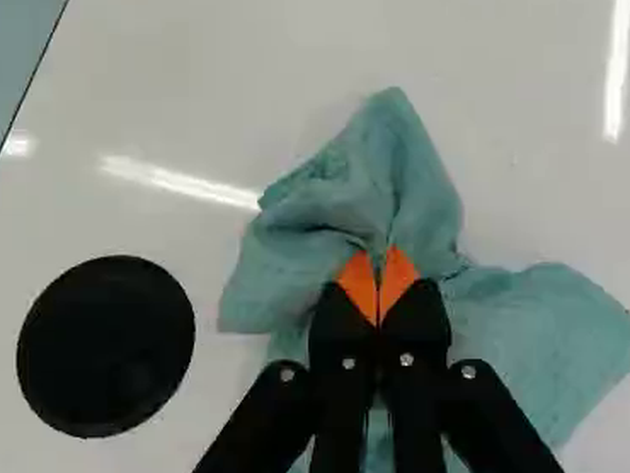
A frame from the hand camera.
point-to-point distance the green towel at column 538, row 336–the round black desk cover at column 104, row 344 ... 22.1 centimetres.
the round black desk cover at column 104, row 344 width (real) ... 9.0 centimetres.
camera-to-round black desk cover at column 104, row 344 distance ... 20.9 centimetres.
the green towel at column 538, row 336 depth (from camera) ... 20.0 centimetres.
